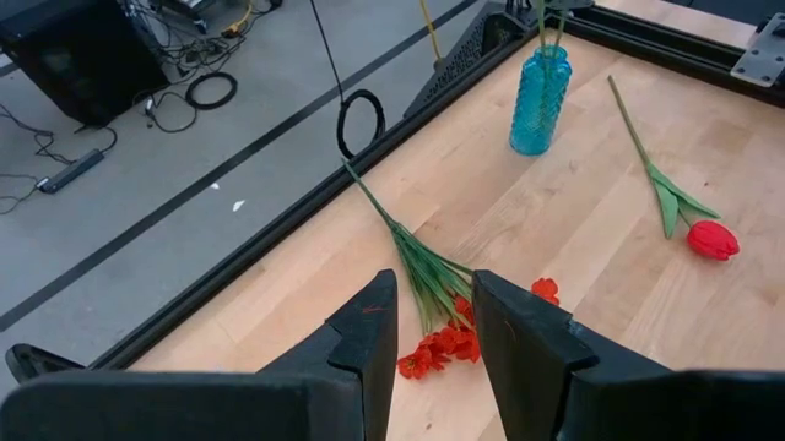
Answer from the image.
(1) Pulling the teal vase toward the side edge of the photo it's closest to: left or right?
A) left
B) right
Solution: B
(2) In a 1x2 grid whose cells are indexed by decreasing x, which cell contains the teal vase, column 1 or column 0?
A) column 0
B) column 1
Solution: A
